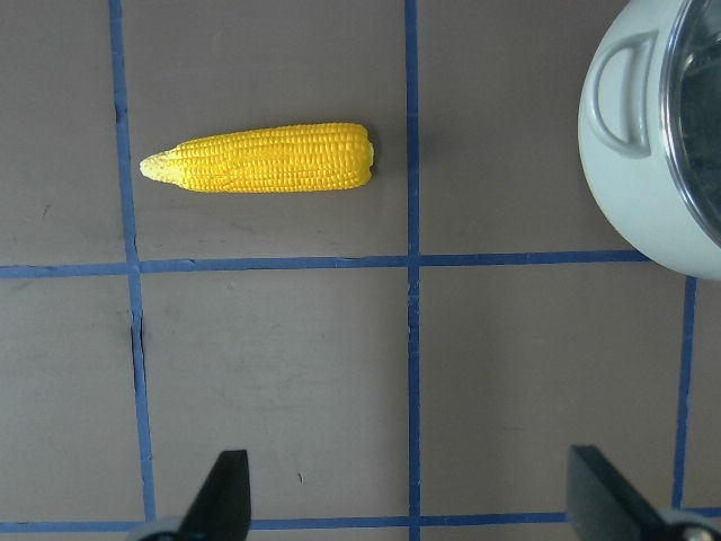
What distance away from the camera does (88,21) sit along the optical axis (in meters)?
0.422

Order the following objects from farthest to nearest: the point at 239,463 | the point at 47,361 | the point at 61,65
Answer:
1. the point at 47,361
2. the point at 61,65
3. the point at 239,463

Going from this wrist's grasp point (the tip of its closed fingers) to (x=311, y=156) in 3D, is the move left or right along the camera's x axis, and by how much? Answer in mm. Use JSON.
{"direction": "left", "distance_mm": 53}

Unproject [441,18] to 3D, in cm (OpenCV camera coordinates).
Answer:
(6.1, -20.4, 42.3)

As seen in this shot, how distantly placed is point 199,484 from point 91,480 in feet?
0.320

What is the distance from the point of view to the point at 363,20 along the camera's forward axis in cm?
42.3

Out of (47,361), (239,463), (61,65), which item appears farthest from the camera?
(47,361)

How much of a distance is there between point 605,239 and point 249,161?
0.989ft

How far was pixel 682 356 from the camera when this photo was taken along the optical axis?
45.6 cm

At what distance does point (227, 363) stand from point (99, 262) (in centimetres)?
13.9

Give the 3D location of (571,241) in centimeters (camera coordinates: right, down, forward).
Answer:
(17.6, -2.4, 44.4)

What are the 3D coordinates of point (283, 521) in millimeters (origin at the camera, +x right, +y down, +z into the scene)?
(-75, 229, 473)

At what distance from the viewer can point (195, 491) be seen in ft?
1.541

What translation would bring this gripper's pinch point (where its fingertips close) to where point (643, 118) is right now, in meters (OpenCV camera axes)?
(0.156, -0.149, 0.153)

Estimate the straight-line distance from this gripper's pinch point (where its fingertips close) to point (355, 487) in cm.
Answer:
33.9

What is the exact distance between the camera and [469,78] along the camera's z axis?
0.428 meters

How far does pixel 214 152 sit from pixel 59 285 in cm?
18.7

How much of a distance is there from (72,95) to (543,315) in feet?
1.433

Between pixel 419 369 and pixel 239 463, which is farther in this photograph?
pixel 419 369

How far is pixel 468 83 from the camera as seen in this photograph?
16.89 inches

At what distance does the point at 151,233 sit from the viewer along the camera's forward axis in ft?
1.453

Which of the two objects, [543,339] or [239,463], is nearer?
[239,463]

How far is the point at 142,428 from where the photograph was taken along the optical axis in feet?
1.517

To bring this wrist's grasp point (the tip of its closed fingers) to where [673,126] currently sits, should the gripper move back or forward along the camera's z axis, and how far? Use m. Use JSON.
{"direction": "forward", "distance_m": 0.139}

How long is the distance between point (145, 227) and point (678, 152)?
395 millimetres

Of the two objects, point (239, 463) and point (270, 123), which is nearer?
point (239, 463)

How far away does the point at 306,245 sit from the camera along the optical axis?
445 mm
